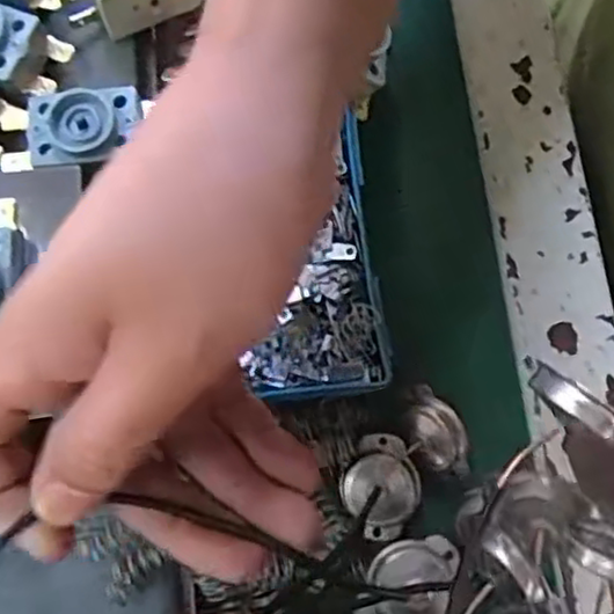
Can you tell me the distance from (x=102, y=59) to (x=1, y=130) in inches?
1.82

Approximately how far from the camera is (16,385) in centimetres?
17.6

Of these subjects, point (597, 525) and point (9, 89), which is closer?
point (597, 525)

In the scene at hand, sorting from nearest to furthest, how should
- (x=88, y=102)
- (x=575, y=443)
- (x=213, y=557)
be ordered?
(x=213, y=557), (x=88, y=102), (x=575, y=443)

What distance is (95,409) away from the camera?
0.552ft

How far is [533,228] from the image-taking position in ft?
0.985

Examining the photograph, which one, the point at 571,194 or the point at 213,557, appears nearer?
the point at 213,557

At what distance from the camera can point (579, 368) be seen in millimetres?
290

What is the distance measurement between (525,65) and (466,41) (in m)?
0.026

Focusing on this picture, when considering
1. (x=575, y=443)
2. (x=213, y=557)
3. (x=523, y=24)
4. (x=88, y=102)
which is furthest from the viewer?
(x=523, y=24)

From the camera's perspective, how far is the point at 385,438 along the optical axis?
0.900 ft

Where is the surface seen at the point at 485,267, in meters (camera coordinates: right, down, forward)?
(0.070, -0.016, 0.300)

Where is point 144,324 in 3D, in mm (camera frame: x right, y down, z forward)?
(-35, 4, 162)

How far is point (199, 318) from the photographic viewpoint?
0.535 feet

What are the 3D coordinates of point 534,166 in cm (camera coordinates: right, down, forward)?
(9.2, -5.7, 30.6)

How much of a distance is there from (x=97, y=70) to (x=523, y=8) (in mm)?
177

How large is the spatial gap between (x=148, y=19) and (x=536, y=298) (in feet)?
0.591

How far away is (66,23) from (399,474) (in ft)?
0.666

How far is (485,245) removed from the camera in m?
0.299

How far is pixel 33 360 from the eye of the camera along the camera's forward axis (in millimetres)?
172

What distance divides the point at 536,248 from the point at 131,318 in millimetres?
188

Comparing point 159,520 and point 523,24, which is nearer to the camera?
point 159,520

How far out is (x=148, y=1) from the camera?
26.8 centimetres
